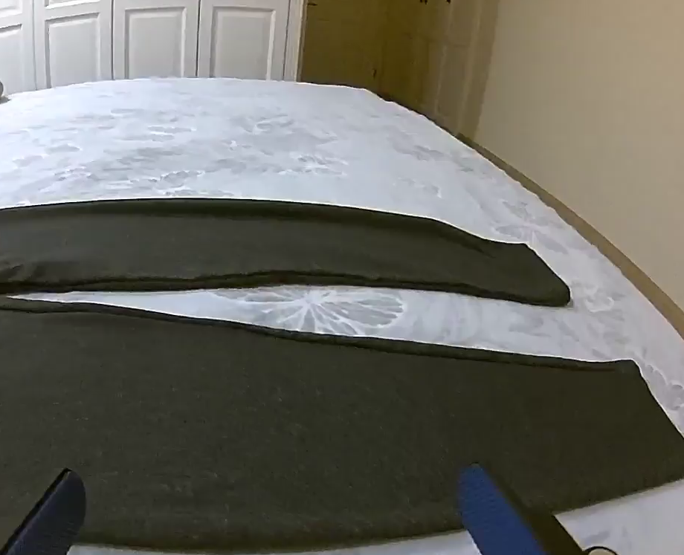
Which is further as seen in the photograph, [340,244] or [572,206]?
[572,206]

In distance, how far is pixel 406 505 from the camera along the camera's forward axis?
0.654 ft

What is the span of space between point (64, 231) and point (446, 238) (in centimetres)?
37.5

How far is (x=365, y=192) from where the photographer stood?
1.864 feet

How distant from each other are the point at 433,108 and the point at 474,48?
0.72 m

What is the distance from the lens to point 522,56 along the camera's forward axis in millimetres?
2261

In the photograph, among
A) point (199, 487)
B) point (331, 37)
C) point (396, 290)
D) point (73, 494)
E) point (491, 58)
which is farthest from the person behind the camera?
point (331, 37)

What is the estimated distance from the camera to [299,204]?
46.6cm

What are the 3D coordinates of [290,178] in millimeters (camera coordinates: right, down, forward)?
(-64, -128, 578)

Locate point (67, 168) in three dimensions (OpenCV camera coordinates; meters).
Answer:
(-0.375, -0.166, 0.547)

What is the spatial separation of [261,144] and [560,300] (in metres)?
0.51

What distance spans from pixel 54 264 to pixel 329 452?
0.26m

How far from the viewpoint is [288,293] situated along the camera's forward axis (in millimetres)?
344

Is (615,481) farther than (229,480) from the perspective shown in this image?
Yes

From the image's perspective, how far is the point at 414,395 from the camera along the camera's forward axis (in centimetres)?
26.8

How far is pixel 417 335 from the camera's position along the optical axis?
324 mm

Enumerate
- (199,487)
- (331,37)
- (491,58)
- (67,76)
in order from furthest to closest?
(331,37), (491,58), (67,76), (199,487)

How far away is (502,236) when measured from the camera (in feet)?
1.73

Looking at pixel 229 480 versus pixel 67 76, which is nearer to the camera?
pixel 229 480

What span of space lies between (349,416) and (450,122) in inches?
127.98

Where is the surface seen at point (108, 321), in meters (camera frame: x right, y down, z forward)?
(-0.155, 0.027, 0.277)

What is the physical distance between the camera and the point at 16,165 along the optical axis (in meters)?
0.56

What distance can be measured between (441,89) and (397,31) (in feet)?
3.51
